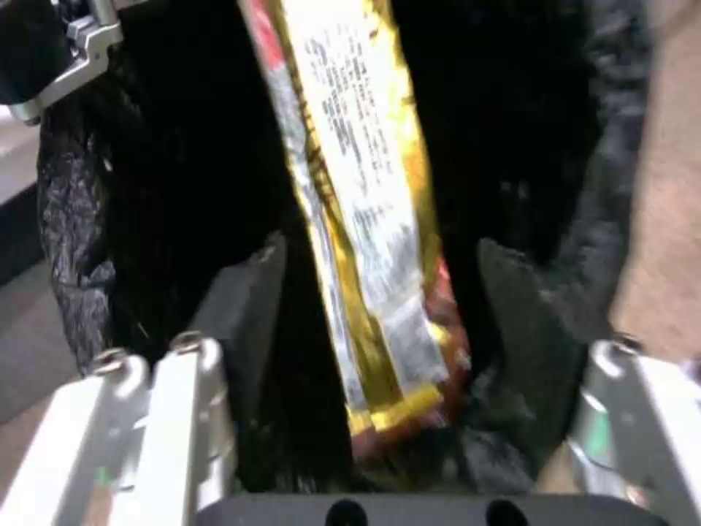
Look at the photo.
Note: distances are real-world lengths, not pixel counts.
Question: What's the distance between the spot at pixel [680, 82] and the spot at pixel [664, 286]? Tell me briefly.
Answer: ~0.358 m

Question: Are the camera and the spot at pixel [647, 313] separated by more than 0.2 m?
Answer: yes

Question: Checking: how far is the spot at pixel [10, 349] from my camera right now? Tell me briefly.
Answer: 0.522 m, roughly.

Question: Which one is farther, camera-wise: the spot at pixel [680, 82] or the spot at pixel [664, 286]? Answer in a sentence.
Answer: The spot at pixel [680, 82] is further.

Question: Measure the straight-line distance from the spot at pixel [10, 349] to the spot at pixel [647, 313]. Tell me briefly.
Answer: Somewhere around 0.859 m.

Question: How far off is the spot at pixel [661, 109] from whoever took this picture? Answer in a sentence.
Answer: I'd say 0.576 m.

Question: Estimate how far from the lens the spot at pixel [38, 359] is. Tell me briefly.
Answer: Close to 0.548 m.

